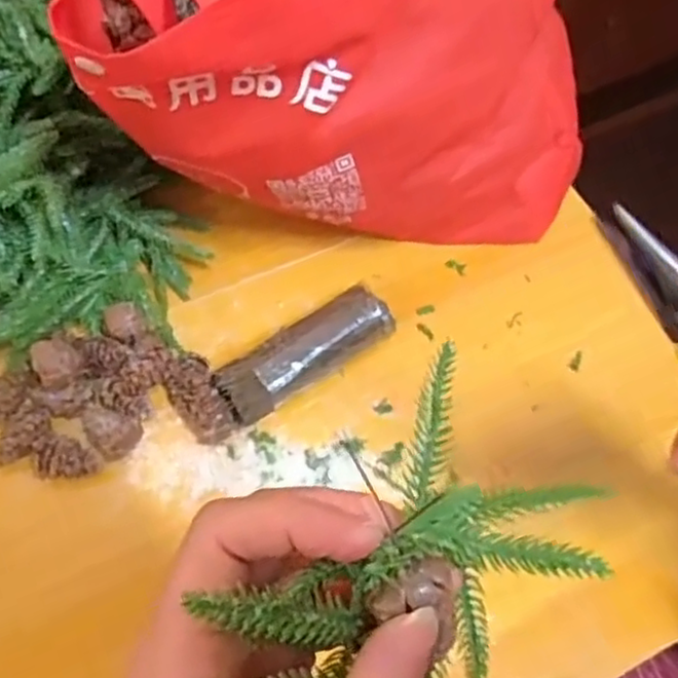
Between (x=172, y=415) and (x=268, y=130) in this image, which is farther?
(x=172, y=415)

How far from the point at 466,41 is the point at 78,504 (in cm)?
33.4

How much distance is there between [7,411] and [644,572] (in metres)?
0.363

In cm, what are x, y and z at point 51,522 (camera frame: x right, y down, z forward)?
(-15.7, 10.0, 39.3)

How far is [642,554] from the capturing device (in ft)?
1.285

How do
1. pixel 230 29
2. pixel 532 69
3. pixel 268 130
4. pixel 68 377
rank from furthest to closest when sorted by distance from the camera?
1. pixel 532 69
2. pixel 68 377
3. pixel 268 130
4. pixel 230 29

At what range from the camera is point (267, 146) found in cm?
36.0

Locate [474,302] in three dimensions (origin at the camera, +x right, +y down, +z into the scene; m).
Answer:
(0.088, -0.024, 0.466)

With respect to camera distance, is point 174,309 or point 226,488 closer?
point 226,488

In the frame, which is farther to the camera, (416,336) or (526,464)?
(416,336)

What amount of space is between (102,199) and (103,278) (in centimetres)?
5.7

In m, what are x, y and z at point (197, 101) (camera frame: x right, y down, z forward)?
(-0.065, -0.109, 0.331)

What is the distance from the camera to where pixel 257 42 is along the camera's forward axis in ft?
0.982

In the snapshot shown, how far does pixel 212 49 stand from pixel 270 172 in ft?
0.306

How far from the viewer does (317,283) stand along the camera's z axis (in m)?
0.466

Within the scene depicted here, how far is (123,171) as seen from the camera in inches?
18.18

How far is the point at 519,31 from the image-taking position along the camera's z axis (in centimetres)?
40.4

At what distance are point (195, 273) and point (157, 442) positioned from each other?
4.62 inches

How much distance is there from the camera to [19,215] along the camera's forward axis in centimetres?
40.6

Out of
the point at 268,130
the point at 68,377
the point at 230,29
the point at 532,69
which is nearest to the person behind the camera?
the point at 230,29

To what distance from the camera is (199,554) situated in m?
0.168

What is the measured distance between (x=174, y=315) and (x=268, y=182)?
113mm

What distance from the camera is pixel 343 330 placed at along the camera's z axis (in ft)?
1.373
